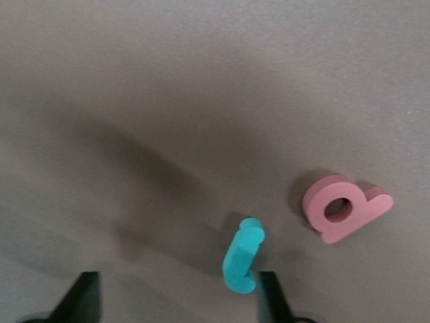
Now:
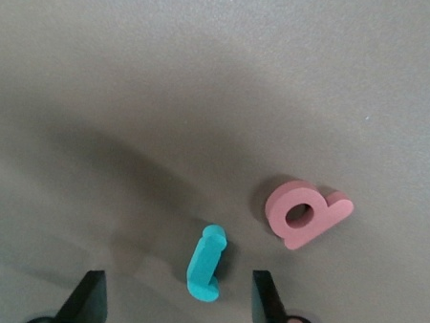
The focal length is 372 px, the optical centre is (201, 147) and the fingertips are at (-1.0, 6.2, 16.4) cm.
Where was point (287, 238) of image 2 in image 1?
[324, 232]
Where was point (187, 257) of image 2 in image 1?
[222, 250]
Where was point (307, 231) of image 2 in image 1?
[345, 226]
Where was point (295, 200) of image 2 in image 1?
[334, 194]
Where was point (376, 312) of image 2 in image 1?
[410, 309]
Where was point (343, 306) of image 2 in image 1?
[378, 302]
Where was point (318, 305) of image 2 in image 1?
[352, 301]
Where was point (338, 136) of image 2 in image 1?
[379, 130]
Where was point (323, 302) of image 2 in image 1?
[357, 298]
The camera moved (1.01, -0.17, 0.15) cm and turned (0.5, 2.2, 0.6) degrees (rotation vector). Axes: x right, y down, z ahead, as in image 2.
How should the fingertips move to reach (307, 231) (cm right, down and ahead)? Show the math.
In image 1: (345, 226)
Lens distortion: small
Without the rotation = (345, 226) rotated by (-0.5, -2.2, -0.6) degrees = (330, 227)
Disparity in x = 330 - 307 = 23 px
Pixels from centre = 330 - 201 = 129 px
Depth = (focal length · move right - pixels from centre · move ahead) / disparity = (372 · 1.01 - 129 · 0.15) / 23 = (375.72 - 19.35) / 23 = 356.37 / 23 = 15.5 cm
Right of the camera = (x - centre x) · depth / focal length = (307 - 201) · 15.5 / 372 = 4.4 cm
Down from the camera = (y - centre y) · depth / focal length = (231 - 147) · 15.5 / 372 = 3.5 cm
From the fingertips = (right, down, depth) - fingertips = (4.4, 3.5, 15.5) - (-1.0, 6.2, 16.4) = (5.4, -2.7, -0.9) cm
Between the fingers? no
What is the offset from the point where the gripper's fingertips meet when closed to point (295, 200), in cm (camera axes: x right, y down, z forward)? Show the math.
In image 1: (334, 194)
Lens distortion: small
Without the rotation = (334, 194) rotated by (-0.5, -2.2, -0.6) degrees = (319, 195)
Disparity in x = 319 - 295 = 24 px
Pixels from centre = 319 - 201 = 118 px
Depth = (focal length · move right - pixels from centre · move ahead) / disparity = (372 · 1.01 - 118 · 0.15) / 24 = (375.72 - 17.7) / 24 = 358.02 / 24 = 14.9 cm
Right of the camera = (x - centre x) · depth / focal length = (295 - 201) · 14.9 / 372 = 3.8 cm
Down from the camera = (y - centre y) · depth / focal length = (200 - 147) · 14.9 / 372 = 2.1 cm
From the fingertips = (right, down, depth) - fingertips = (3.8, 2.1, 14.9) - (-1.0, 6.2, 16.4) = (4.8, -4.1, -1.5) cm
Between the fingers? no
